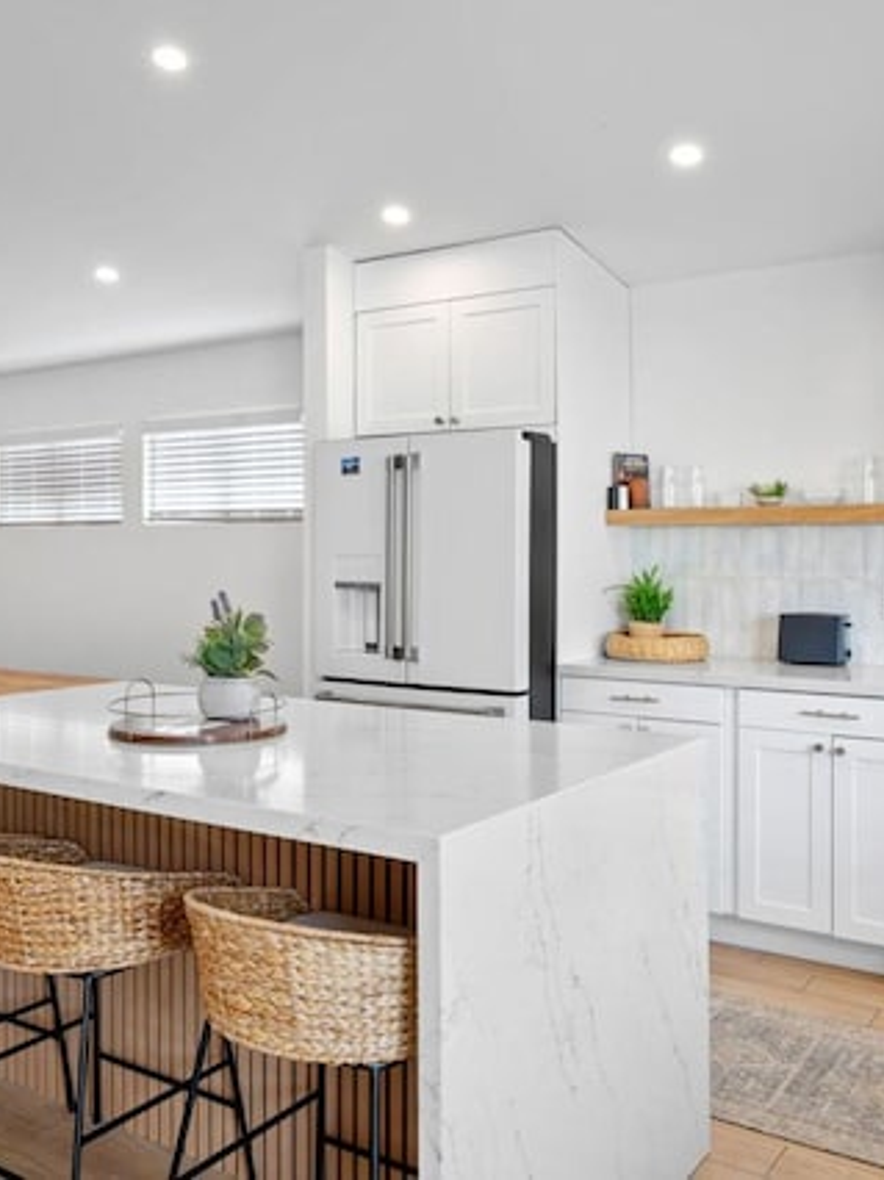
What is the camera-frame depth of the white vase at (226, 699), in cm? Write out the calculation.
Edges: (197, 699), (262, 699)
True size across the view ≈ 15.0 cm
Apparent size = 262 − 197 = 65 px
Focal length ≈ 1130 px
Distance = focal length × true size ÷ apparent size = 1130 × 15.0 ÷ 65 = 260.8 cm
